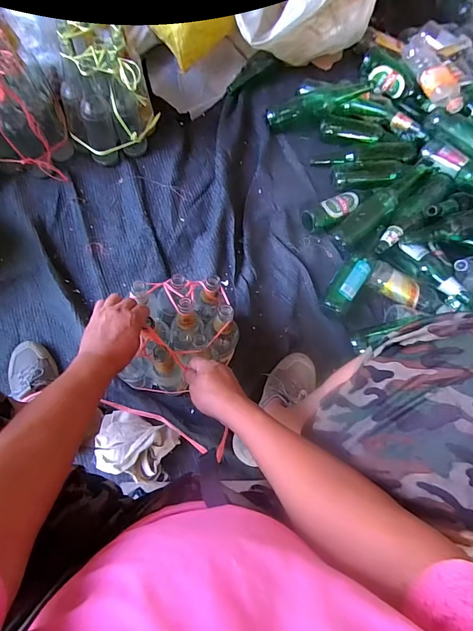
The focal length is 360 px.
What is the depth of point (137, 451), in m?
0.736
